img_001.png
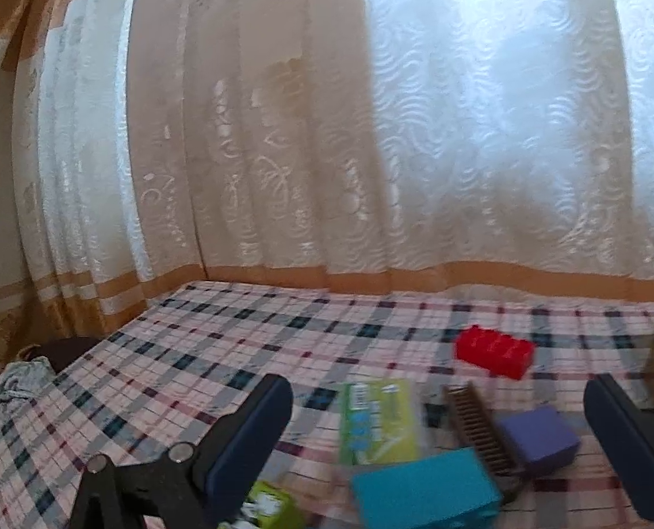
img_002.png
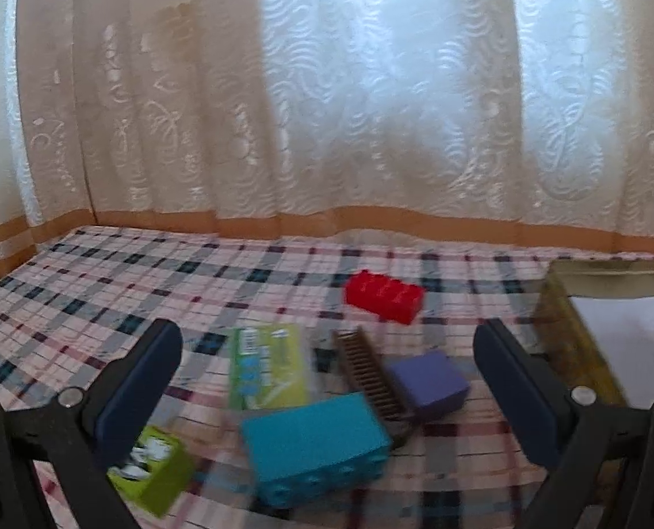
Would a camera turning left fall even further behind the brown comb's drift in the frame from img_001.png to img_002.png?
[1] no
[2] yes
[1] no
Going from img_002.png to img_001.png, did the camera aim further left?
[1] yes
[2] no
[1] yes
